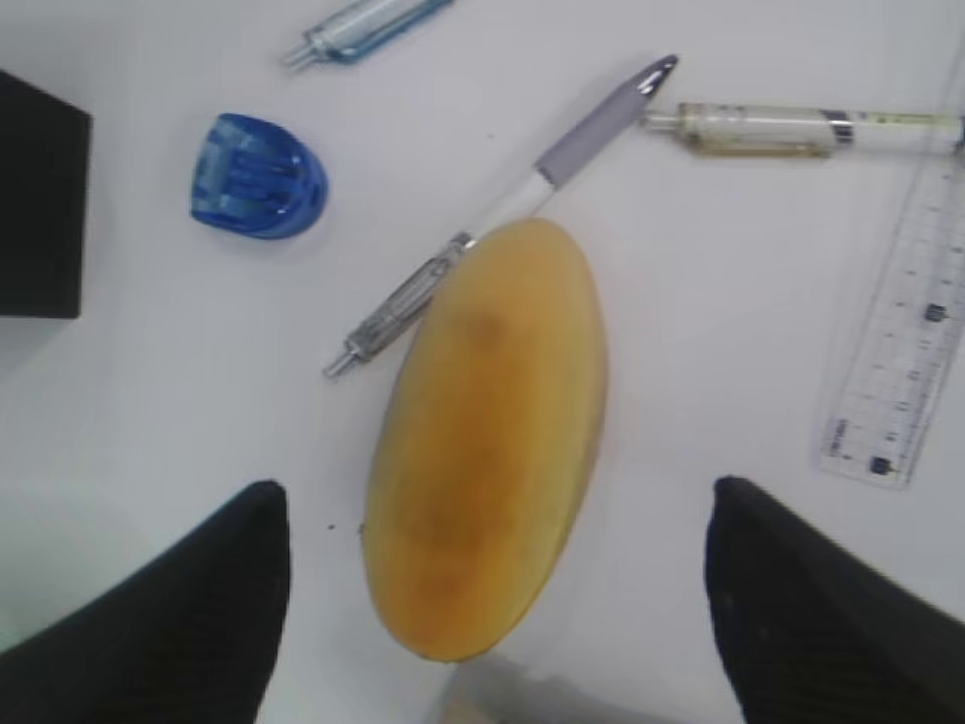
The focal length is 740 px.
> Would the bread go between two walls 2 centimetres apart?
nope
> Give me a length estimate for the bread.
11.7 centimetres
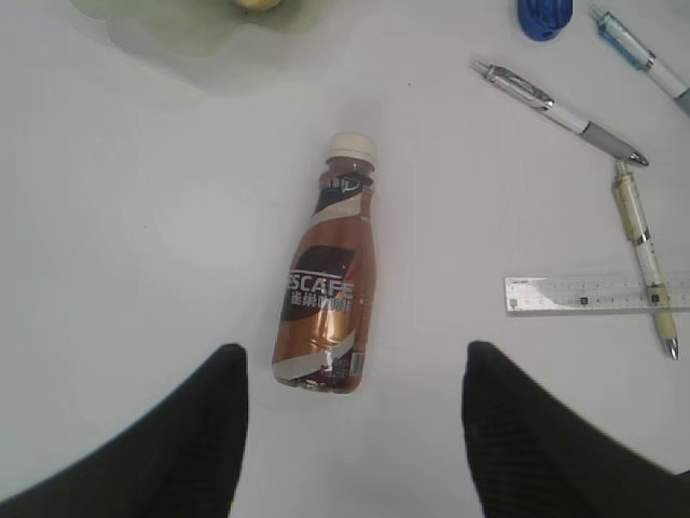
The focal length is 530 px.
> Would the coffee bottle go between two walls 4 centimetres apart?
nope
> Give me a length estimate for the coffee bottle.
16.1 centimetres
